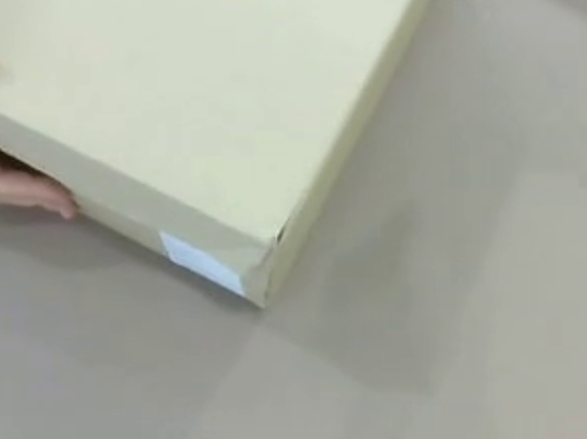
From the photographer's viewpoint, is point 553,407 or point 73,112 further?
point 553,407

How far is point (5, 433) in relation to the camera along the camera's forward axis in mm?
407

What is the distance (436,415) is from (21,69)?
0.32m

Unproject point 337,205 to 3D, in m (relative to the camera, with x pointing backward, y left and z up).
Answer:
(-0.484, -0.029, 0.010)

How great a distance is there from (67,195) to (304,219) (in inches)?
5.64

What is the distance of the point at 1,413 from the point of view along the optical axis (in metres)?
0.41

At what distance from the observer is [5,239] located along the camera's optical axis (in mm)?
454

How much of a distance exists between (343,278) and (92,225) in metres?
0.17

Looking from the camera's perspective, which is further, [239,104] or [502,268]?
[502,268]

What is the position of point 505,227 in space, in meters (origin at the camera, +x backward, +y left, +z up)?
(-0.490, -0.146, -0.004)

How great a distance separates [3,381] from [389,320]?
0.25m

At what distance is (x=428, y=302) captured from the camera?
0.46 metres

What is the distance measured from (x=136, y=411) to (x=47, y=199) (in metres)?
0.14

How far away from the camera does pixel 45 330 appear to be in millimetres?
434

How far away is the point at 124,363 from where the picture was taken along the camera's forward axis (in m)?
0.43

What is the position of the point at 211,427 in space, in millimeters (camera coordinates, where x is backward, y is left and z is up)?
(-421, 48, -124)

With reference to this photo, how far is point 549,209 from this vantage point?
499 mm

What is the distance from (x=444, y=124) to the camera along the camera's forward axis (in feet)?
1.70

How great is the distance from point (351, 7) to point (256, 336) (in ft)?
0.67

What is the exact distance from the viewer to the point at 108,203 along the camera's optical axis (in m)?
0.41

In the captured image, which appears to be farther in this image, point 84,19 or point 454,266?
point 454,266
